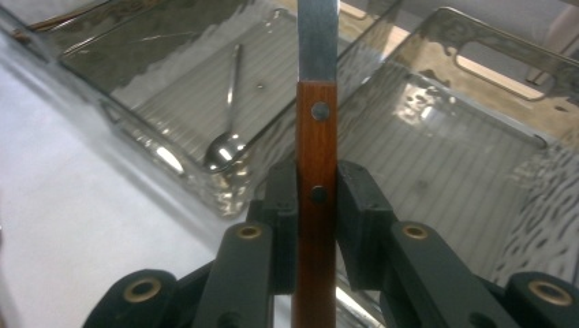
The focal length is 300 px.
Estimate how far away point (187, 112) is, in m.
0.282
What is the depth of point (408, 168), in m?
0.262
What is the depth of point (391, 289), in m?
0.067
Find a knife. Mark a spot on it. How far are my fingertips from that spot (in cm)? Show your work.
Where the fingertips would meet: at (312, 181), depth ≈ 11.2 cm
Knife: at (316, 118), depth ≈ 8.6 cm
Ahead = object depth - fingertip depth = 8.6 - 11.2 = -2.6 cm
Right of the fingertips ≈ -0.1 cm
Down from the fingertips ≈ -2.0 cm
Distance = √(ahead² + right² + down²) = √((-2.6)² + (-0.1)² + (-2.0)²) = 3.3 cm
